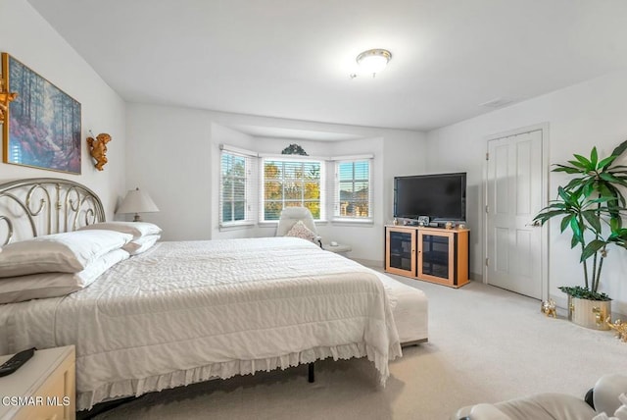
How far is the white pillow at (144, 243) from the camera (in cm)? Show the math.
Endpoints: (126, 251), (160, 235)
Physical span ≈ 32.9 cm
Span in the image = √((160 - 126)² + (251 - 235)²) = 38 px
Focal length ≈ 270 px
Distance = focal length · physical span / span in the image = 270 · 32.9 / 38 = 233.8 cm
